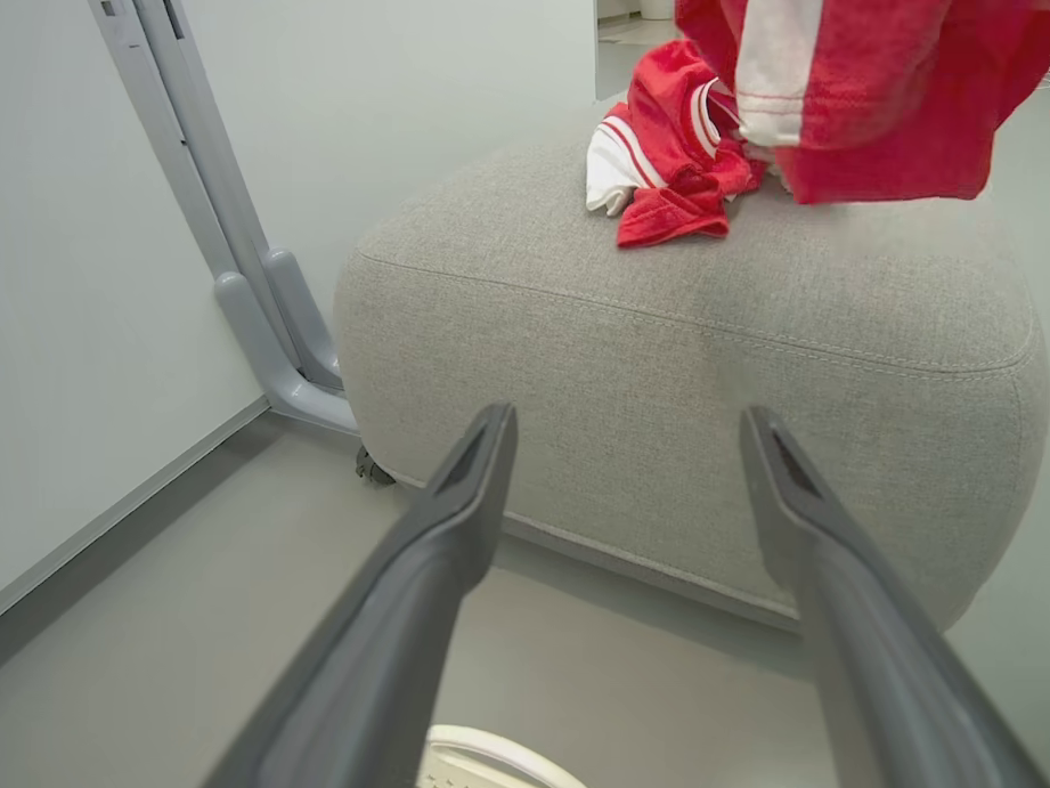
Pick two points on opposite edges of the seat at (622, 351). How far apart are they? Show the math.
Real size ≈ 51.6 cm
Opposite edges: (338, 281), (1042, 455)
Size in the image = √((1042 - 338)² + (455 - 281)²) = 725 px
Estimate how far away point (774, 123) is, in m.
0.213
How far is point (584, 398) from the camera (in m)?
0.382
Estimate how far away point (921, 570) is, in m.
0.357
